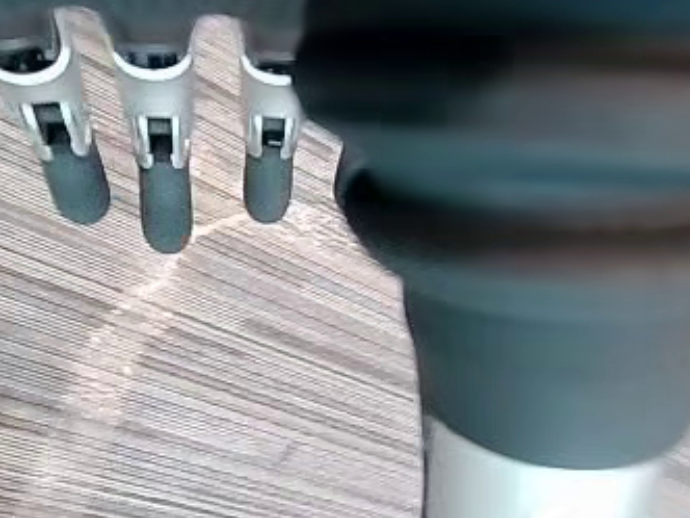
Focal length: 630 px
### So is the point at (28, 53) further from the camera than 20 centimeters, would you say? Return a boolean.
false

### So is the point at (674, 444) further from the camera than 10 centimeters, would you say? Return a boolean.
false

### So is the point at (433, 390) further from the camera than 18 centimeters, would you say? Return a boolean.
false

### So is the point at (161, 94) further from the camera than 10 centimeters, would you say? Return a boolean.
true

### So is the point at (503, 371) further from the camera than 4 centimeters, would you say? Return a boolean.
true

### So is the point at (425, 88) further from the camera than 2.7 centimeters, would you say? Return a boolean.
true

